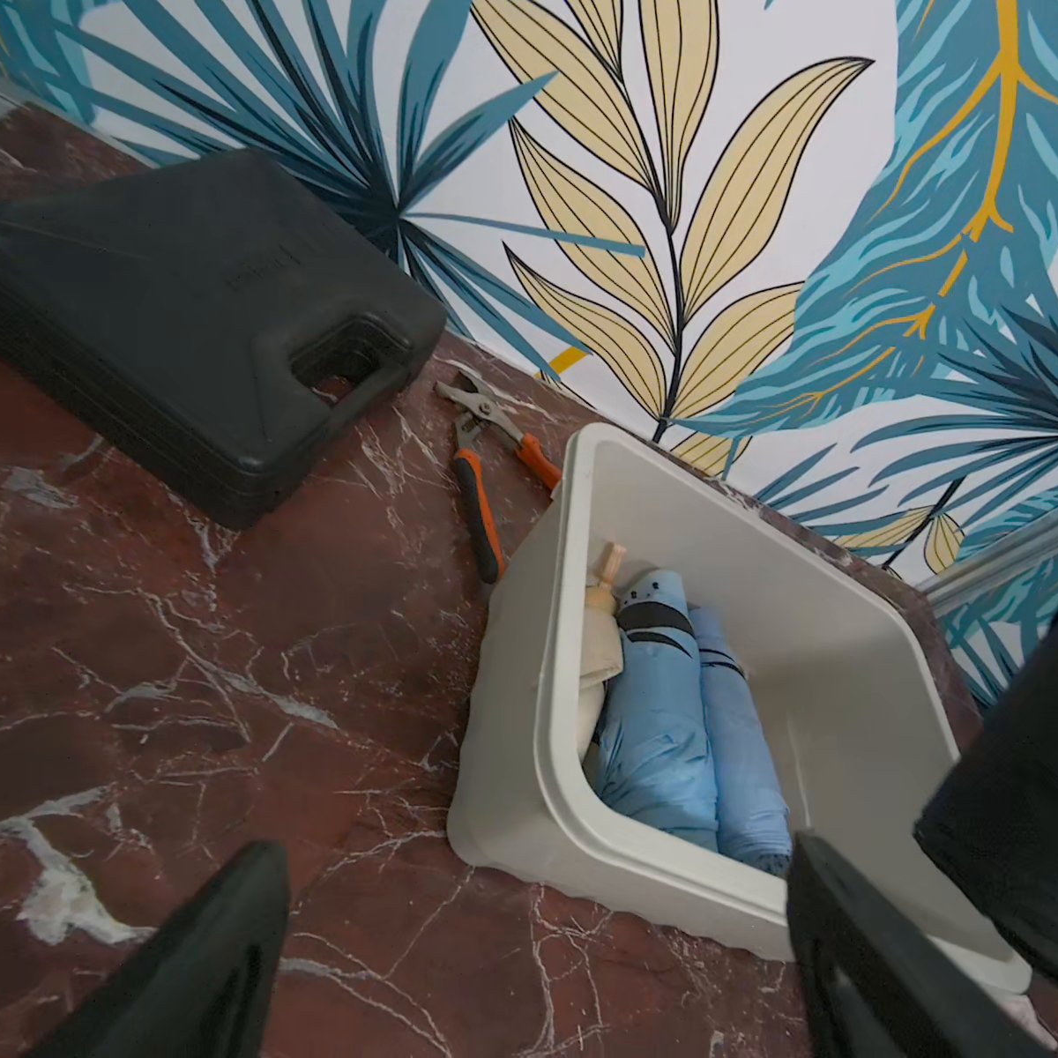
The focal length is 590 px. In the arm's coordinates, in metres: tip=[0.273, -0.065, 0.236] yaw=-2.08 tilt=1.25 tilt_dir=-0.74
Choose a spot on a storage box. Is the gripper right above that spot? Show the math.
Storage box: pixel (829, 651)
Spot straight below the gripper: (213, 990)
Offset right in the picture ≈ 0.346 m
Offset up in the picture ≈ 0.198 m
Picture right, in the arm's axes = (cos(yaw), sin(yaw)) = (cos(-2.08), sin(-2.08)) = (-0.487, -0.873)
Picture up, in the arm's axes = (-sin(yaw), cos(yaw)) = (0.873, -0.487)
Move = offset right · picture right + offset up · picture up = 0.346 · (-0.487, -0.873) + 0.198 · (0.873, -0.487) = (0.004, -0.398) m
Goal = tip + move = (0.273, -0.065) + (0.004, -0.398) = (0.277, -0.463) m
Distance to move = √(0.004² + (-0.398)²) = 0.398 m
Lined up (within 0.02 m)? 0.398 ≥ 0.02, so no
